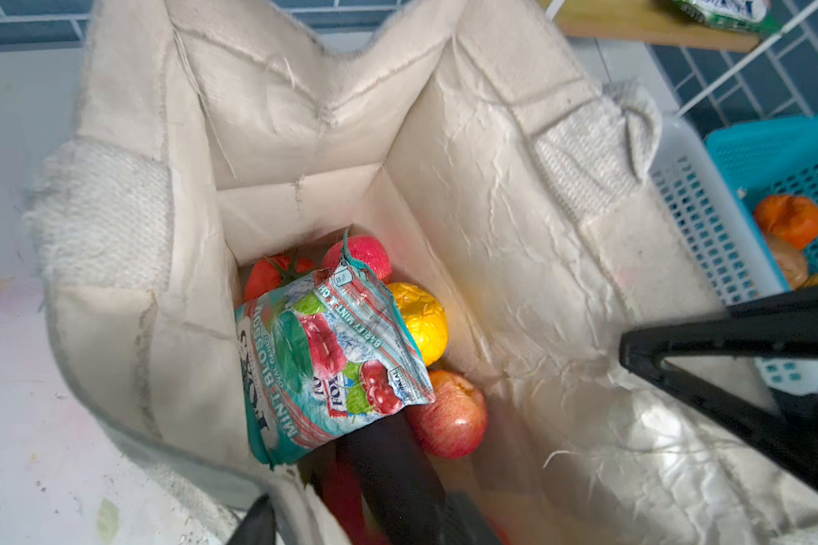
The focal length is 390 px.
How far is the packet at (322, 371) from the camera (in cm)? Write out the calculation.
Actual size ~ 8.7 cm
Edge pixels: (285, 286), (349, 431)
Apparent size = sqrt((349 - 285)**2 + (431 - 286)**2) = 158 px
Distance = focal length * actual size / apparent size = 390 * 8.7 / 158 = 21.5 cm
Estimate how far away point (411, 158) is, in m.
0.24
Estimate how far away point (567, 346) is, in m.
0.20
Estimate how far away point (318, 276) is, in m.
0.23
